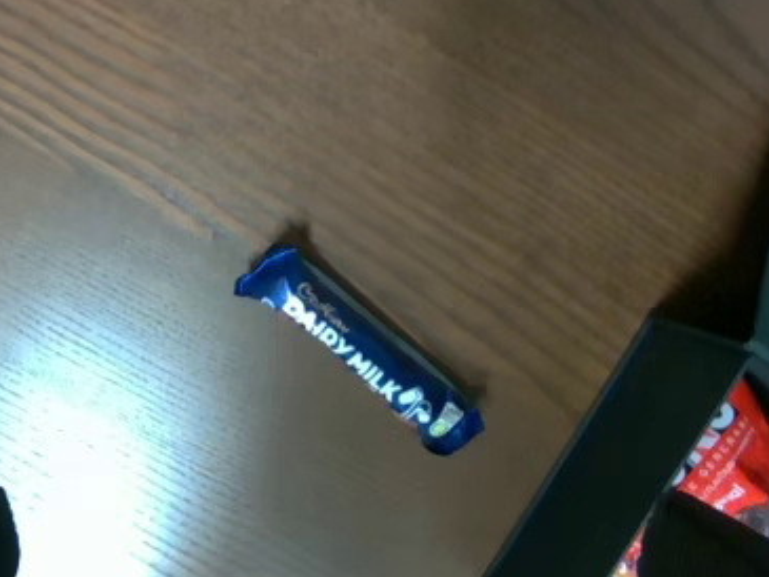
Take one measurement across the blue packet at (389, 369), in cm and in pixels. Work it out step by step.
Real span ≈ 14.3 cm
Opposite edges: (257, 262), (473, 437)
Apparent span = √((473 - 257)² + (437 - 262)²) = 278 px
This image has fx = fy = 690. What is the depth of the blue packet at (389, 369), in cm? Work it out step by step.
Depth = focal length · real span / apparent span = 690 · 14.3 / 278 = 35.5 cm
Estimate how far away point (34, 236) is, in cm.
34.8
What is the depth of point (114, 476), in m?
0.368
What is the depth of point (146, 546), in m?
0.375
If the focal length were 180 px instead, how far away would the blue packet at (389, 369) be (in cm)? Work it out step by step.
Depth = focal length · real span / apparent span = 180 · 14.3 / 278 = 9.3 cm
